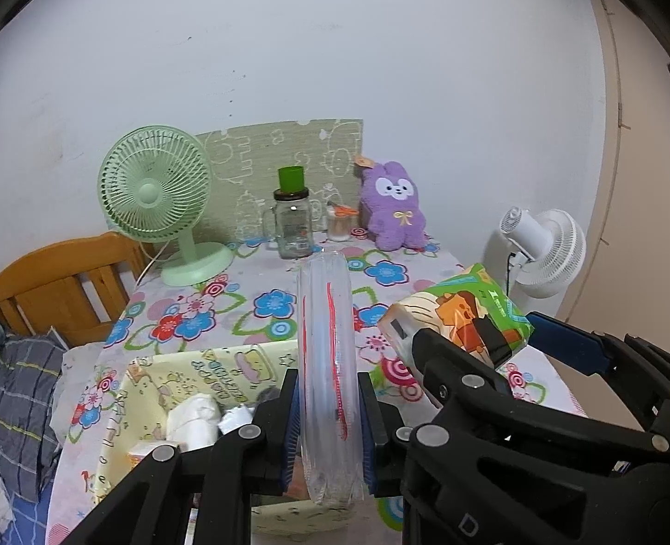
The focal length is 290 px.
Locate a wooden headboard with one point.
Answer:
[58,287]

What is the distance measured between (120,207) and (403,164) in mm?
645

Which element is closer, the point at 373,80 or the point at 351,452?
the point at 351,452

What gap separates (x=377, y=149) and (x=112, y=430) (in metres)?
0.728

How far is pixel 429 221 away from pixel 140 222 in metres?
0.718

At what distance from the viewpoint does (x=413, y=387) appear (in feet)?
1.031

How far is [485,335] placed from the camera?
112mm

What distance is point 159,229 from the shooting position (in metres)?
0.428

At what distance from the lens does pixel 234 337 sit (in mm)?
396

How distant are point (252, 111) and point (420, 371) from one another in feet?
2.117

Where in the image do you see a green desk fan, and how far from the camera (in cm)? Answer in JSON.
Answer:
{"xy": [155, 199], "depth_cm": 39.0}

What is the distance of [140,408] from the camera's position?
0.667 feet

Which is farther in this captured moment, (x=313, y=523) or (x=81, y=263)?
(x=81, y=263)

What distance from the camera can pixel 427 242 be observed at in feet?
2.208

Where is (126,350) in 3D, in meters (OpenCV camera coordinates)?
(-0.344, 0.118, 0.364)

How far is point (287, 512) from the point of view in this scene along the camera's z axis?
4.74 inches

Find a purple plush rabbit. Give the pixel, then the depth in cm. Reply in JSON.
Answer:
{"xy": [395, 208], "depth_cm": 61.0}

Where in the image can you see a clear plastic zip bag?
(325,333)

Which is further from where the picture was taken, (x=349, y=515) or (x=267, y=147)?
(x=267, y=147)

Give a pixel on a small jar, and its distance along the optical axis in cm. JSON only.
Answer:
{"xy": [339, 225], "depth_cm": 65.3}

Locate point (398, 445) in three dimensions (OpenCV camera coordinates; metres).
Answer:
(0.018, 0.048, 0.068)

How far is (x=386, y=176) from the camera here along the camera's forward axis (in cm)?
63.8

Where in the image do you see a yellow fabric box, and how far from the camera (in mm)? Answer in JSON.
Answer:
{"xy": [137, 398], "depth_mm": 205}
